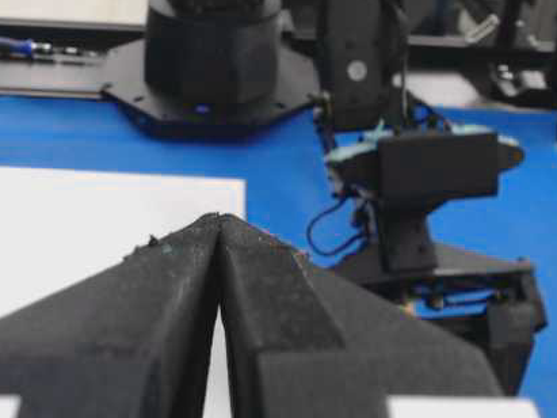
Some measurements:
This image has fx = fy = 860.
**Say how far the spot at pixel [319, 314] is from the spot at pixel [274, 369]. Answer in cm. Number only.**
2.1

**Camera distance of the spot at pixel [53, 10] (cm)? Number only.**
281.8

**Measure how far the spot at pixel [64, 4] and the spot at pixel [197, 79] are from each other. Answer in cm. Number only.**
229.0

**In terms of depth, which comes first from the camera: the spot at pixel [64, 4] or the spot at pixel [319, 314]?**
spot at pixel [319, 314]

**I want to know how far the spot at pixel [190, 167] is from the spot at pixel [53, 10]. Answer in cm. Number only.**
230.0

**Which is nearest the camera out of the spot at pixel [274, 369] and the spot at pixel [190, 167]?**
spot at pixel [274, 369]

**Quick sanity check: the spot at pixel [195, 64] more than 100 cm out from the camera?**
no

**Give the depth of the spot at pixel [197, 79] relative to the camera. Answer in cm. Number only.**
75.5

